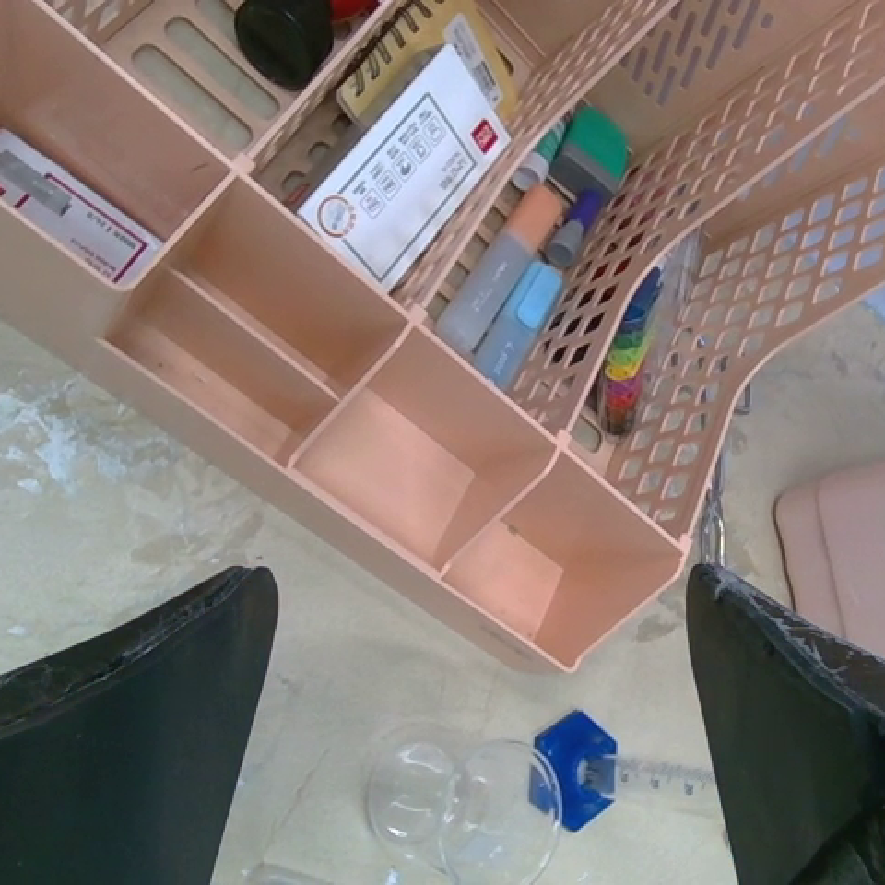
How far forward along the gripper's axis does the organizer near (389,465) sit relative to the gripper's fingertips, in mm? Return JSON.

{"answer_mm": 150}

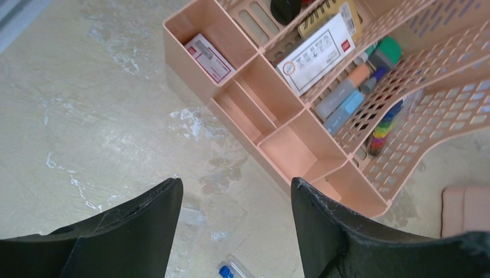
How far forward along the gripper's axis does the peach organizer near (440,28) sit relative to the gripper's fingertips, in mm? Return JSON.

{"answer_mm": 279}

